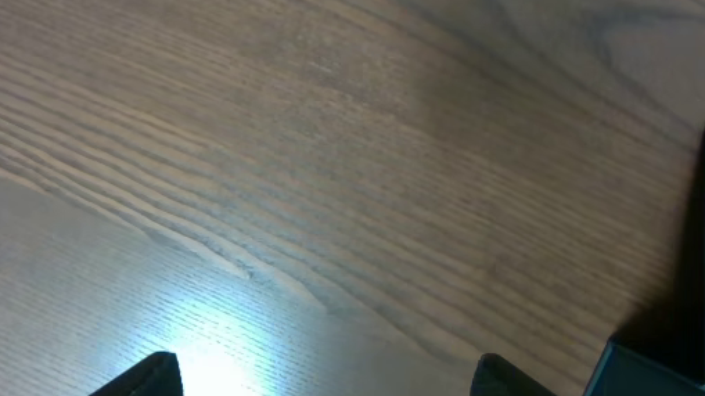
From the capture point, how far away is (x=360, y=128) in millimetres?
315

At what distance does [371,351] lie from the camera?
31.4 cm

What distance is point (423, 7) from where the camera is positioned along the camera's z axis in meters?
0.32

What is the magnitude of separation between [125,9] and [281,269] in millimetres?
213

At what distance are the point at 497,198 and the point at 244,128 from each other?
0.598 feet

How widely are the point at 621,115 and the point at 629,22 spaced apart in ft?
0.21

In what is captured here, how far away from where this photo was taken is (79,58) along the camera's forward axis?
307mm

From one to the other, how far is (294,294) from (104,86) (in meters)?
0.20

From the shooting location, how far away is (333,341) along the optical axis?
31.3 cm

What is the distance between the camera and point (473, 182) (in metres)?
0.32

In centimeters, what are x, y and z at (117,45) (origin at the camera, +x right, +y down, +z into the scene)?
(-16.6, -10.7, 30.8)

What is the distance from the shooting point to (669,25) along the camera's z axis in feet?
1.06

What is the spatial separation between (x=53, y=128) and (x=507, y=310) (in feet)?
1.13

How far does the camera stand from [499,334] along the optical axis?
0.32m

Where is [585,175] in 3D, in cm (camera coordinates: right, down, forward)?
(15.9, -1.5, 32.0)

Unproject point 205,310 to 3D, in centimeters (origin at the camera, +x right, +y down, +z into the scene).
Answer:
(-10.4, 8.0, 30.9)

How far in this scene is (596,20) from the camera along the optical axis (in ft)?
1.05

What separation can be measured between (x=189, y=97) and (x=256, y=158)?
0.06 metres
